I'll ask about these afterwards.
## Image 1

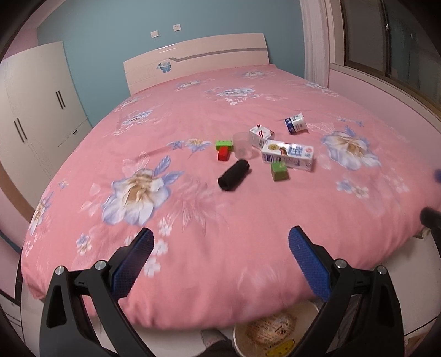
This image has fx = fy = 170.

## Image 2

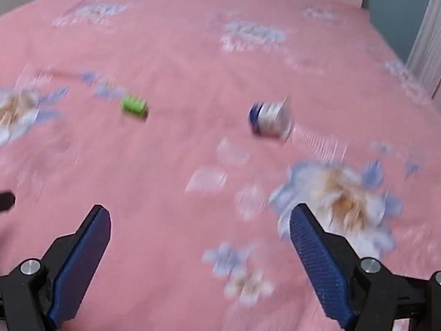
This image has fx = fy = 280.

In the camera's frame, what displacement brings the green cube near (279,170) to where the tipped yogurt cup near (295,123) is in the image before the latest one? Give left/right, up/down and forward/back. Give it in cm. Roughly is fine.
right by 10 cm, up by 15 cm and forward by 12 cm
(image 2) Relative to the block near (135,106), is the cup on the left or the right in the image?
right
